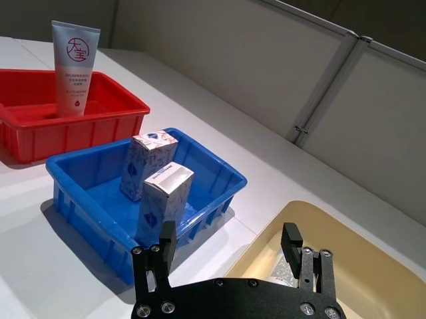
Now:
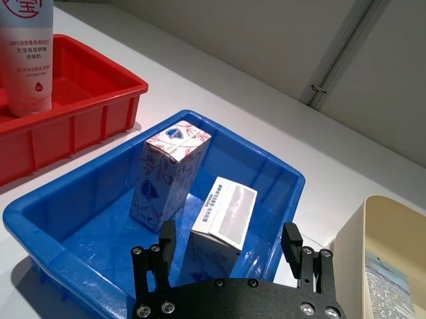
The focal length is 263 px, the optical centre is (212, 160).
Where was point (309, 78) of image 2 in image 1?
[294, 121]
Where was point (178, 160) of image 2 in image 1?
[149, 149]
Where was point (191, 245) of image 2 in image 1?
[143, 192]
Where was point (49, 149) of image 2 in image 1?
[76, 142]
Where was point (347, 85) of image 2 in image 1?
[324, 128]
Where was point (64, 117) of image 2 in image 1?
[88, 122]
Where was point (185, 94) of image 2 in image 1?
[184, 122]
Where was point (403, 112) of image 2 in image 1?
[371, 155]
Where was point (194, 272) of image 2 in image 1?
[145, 213]
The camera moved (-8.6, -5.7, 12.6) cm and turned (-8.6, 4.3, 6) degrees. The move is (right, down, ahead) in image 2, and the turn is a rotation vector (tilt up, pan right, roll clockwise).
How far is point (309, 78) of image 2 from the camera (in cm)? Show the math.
Match in image 1: (294, 121)
Lens distortion: small
Corrected for the turn = (294, 121) rotated by (8.6, -4.3, -6) degrees = (269, 73)
Disparity in x = 269 - 309 = -40 px
Pixels from centre = 269 - 212 = 57 px
Depth = (focal length × move right - pixels from centre × move ahead) / disparity = (263 × (-8.6) - 57 × 12.6) / (-40) = (-2261.8 - 718.2) / (-40) = -2980 / (-40) = 74.5 cm
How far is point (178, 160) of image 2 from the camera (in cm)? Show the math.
Match in image 1: (149, 149)
Lens distortion: small
Corrected for the turn = (149, 149) rotated by (8.6, -4.3, -6) degrees = (124, 116)
Disparity in x = 124 - 178 = -54 px
Pixels from centre = 124 - 212 = -88 px
Depth = (focal length × move right - pixels from centre × move ahead) / disparity = (263 × (-8.6) - (-88) × 12.6) / (-54) = (-2261.8 - (-1108.8)) / (-54) = -1153 / (-54) = 21.4 cm
